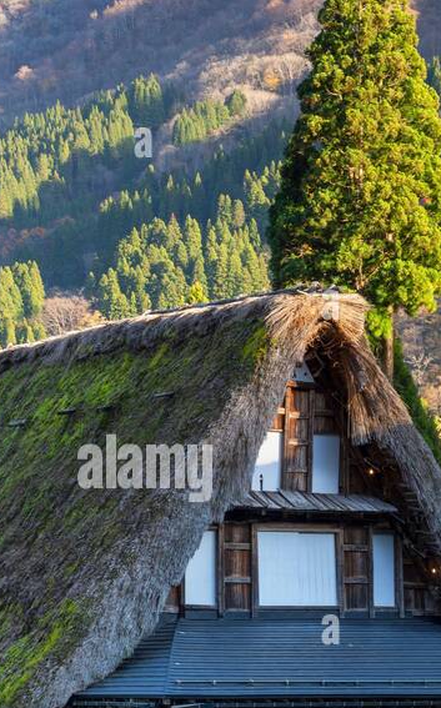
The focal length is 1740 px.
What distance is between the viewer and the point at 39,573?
84.8ft

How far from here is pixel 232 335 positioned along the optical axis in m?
27.5

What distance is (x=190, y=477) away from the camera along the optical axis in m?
25.2

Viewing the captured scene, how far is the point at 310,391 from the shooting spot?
91.2 feet

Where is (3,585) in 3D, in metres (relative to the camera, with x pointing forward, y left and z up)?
(26.52, 3.34, -3.55)

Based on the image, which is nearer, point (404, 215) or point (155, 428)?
point (155, 428)

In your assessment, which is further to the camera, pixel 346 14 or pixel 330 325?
pixel 346 14

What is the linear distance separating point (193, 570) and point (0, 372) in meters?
10.4

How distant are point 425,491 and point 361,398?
1753 millimetres

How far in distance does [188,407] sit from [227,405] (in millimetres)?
1043

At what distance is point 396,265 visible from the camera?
35.6 m

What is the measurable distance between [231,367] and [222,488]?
7.18 ft

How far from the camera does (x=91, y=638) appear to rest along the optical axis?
77.1ft

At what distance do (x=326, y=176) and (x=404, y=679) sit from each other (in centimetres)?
1359

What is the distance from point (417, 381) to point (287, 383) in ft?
169

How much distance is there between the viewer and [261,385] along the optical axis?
1028 inches

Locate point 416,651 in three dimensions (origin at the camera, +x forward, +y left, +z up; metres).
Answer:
(26.12, -2.97, -4.48)

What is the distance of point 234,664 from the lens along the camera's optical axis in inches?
930

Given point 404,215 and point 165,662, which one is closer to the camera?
point 165,662

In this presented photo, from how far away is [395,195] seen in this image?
117ft

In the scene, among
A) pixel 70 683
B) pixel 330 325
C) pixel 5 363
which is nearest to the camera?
pixel 70 683

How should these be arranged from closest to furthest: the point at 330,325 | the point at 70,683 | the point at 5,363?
the point at 70,683 < the point at 330,325 < the point at 5,363

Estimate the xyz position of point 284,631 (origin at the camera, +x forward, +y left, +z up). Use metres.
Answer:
(25.60, -0.95, -4.10)
